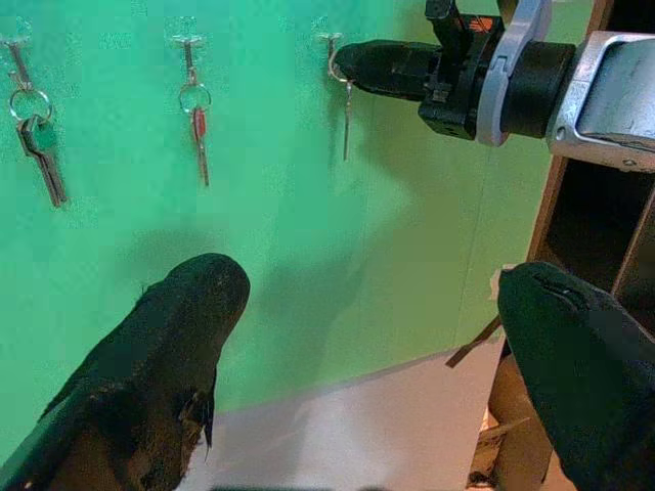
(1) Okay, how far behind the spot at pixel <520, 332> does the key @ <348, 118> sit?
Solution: about 20.7 centimeters
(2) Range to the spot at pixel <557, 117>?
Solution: about 20.0 centimeters
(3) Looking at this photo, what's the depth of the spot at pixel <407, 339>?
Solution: about 43.3 centimeters
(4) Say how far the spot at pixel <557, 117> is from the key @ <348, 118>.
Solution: about 14.1 centimeters
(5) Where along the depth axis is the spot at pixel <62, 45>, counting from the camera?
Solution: about 22.1 centimeters
